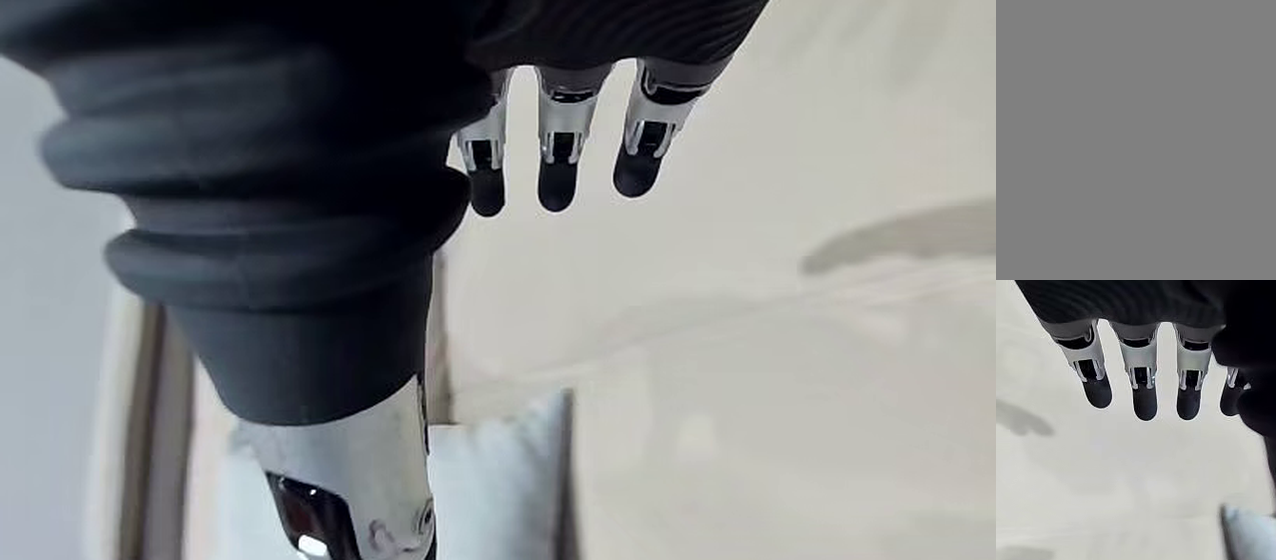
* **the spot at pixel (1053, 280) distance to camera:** 82 mm
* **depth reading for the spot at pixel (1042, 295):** 90 mm
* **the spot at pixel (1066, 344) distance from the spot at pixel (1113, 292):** 58 mm
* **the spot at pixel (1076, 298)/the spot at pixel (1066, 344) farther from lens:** the spot at pixel (1066, 344)
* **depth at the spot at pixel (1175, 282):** 73 mm
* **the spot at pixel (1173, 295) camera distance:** 79 mm
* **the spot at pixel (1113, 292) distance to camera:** 86 mm
